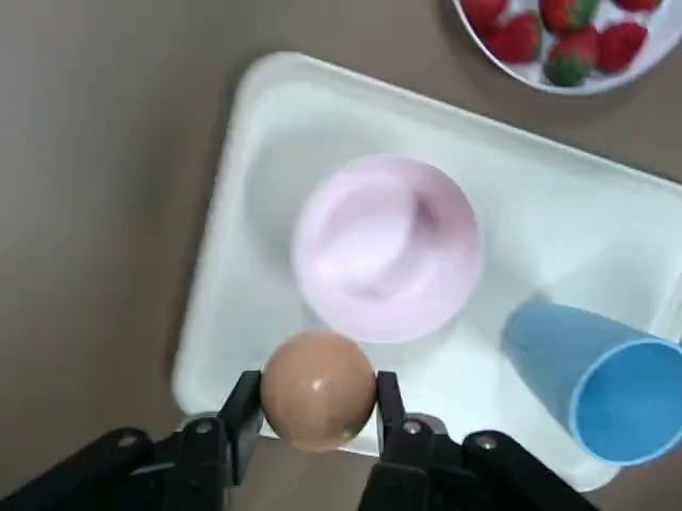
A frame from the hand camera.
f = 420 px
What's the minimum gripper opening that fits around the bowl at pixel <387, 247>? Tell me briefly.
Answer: Somewhere near 11.6 cm.
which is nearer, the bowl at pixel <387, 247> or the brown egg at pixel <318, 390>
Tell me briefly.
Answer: The brown egg, by the look of it.
